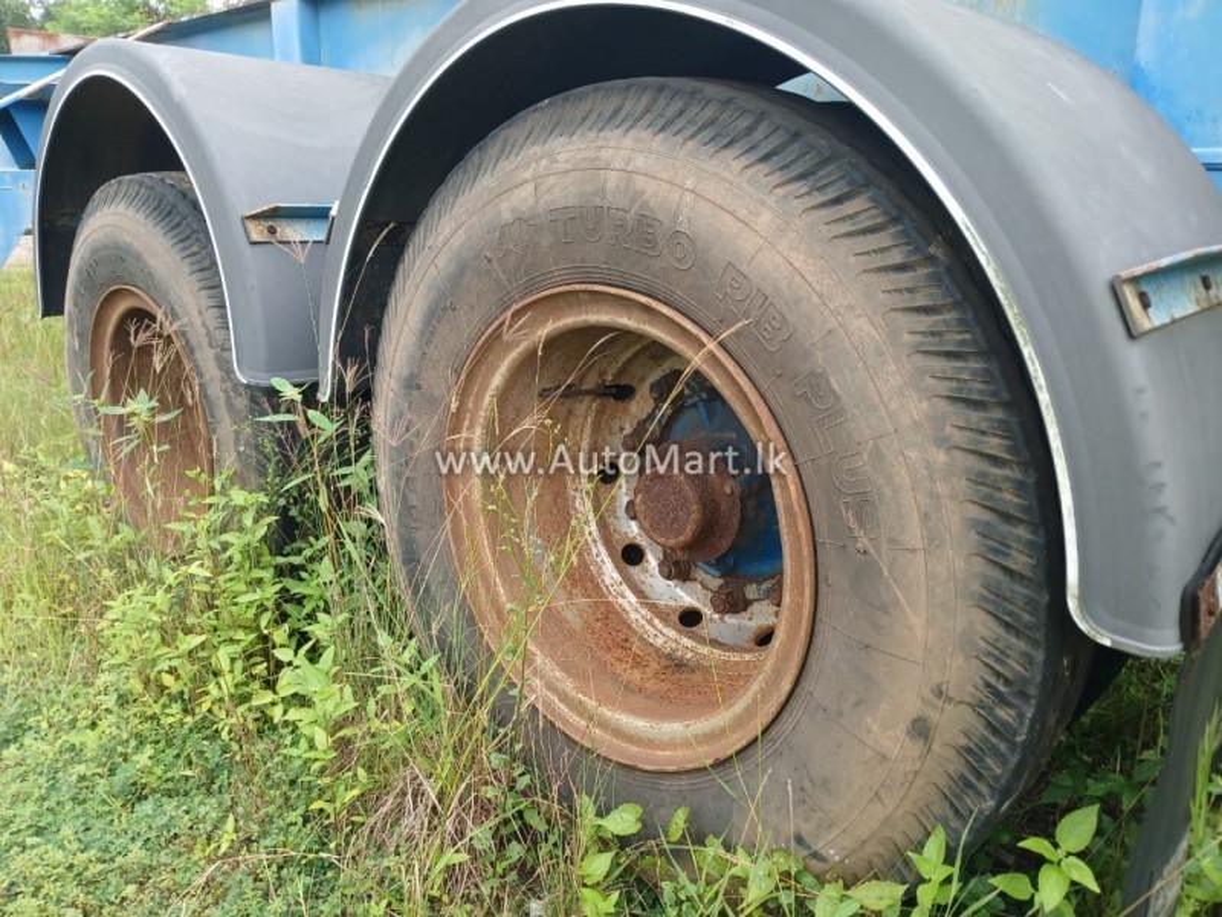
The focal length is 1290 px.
* **extra depth of pixel (278, 226) over pixel (862, 181):** 1.8 feet
* **camera range to the blue hub center:** 5.8 feet
* **pixel (193, 749) camera depth:** 6.2 feet
* **Distance (pixel (278, 226), the blue hub center at pixel (749, 476)):** 2.6 feet
* **range pixel (193, 749) to pixel (862, 181):** 4.1 feet
* **camera depth of pixel (242, 149):** 6.4 feet
